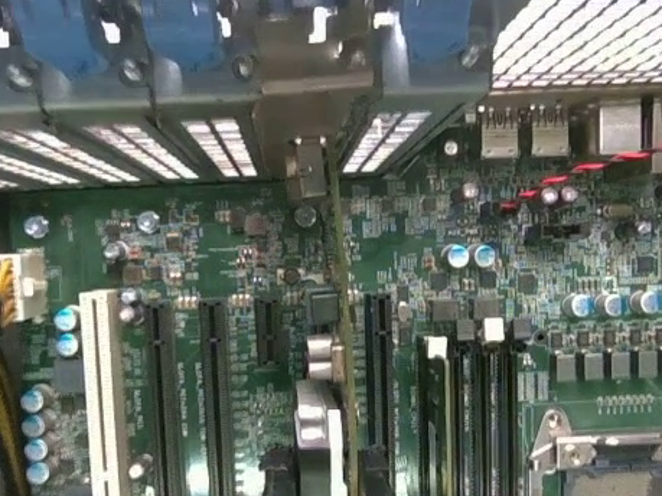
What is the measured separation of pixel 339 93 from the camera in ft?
0.356

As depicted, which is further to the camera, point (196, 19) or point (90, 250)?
point (90, 250)

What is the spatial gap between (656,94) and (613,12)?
0.076 meters

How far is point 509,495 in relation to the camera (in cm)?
21.7

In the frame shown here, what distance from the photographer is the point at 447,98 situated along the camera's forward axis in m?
0.114

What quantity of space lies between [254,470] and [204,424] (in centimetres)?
2.6

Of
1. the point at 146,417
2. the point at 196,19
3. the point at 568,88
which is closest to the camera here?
the point at 196,19

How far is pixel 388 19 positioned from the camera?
105mm

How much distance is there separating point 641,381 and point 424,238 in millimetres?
102

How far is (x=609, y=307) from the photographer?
217 mm

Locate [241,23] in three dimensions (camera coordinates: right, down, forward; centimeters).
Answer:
(-1.6, -4.0, 10.4)

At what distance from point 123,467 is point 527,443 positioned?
154 mm

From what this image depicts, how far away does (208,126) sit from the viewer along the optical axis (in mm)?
124

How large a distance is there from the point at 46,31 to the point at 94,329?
0.130 m

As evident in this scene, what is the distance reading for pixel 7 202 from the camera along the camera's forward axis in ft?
0.683

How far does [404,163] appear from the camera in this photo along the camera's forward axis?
0.200 meters

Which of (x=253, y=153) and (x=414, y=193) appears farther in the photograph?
(x=414, y=193)

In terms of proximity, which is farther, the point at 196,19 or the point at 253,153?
the point at 253,153

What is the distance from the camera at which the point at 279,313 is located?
0.692 ft

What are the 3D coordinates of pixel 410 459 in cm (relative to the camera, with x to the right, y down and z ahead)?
(3.1, 8.2, 21.6)

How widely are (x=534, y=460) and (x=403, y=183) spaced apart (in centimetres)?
11.8

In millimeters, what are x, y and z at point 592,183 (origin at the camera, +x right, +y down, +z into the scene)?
(99, -24, 222)

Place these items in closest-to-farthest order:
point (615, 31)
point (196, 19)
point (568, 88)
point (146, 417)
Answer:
point (196, 19), point (615, 31), point (568, 88), point (146, 417)
